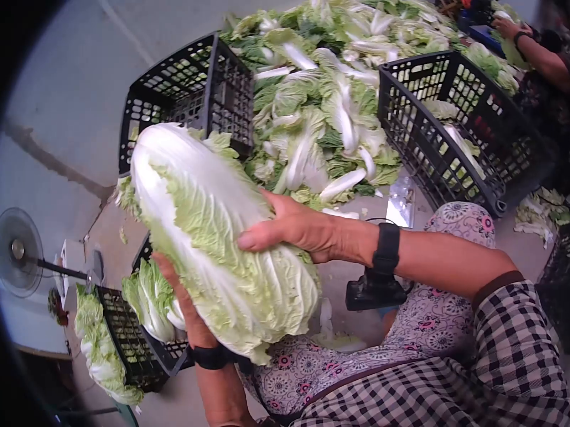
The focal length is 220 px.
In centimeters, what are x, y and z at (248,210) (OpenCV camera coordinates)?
(-3.5, -0.3, 20.8)

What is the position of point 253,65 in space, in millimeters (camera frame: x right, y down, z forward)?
(-150, -565, 702)

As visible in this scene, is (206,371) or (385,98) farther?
(385,98)

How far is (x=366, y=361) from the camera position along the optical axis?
267 millimetres

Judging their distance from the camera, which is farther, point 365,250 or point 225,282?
point 365,250

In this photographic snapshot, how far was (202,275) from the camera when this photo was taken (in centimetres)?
18.2

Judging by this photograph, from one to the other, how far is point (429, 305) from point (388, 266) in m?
0.135

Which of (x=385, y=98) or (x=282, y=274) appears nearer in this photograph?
(x=282, y=274)

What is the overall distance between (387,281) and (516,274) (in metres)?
0.165

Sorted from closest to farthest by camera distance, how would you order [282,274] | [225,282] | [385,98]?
[225,282] < [282,274] < [385,98]

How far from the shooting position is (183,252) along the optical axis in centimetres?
18.6

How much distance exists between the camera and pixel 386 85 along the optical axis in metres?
0.486

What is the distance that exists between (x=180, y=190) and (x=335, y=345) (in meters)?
0.576

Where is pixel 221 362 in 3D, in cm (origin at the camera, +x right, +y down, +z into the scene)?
(-9.4, 19.5, 23.4)

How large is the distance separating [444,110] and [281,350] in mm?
860

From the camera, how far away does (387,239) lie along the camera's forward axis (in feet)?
0.671

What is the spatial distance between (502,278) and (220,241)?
293 millimetres

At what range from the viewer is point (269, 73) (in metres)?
0.678

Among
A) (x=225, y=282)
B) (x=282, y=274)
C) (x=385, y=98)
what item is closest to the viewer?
(x=225, y=282)

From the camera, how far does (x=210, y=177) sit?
199 mm

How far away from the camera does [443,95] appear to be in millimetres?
552

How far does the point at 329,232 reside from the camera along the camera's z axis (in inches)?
8.36

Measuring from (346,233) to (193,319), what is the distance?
0.198 meters
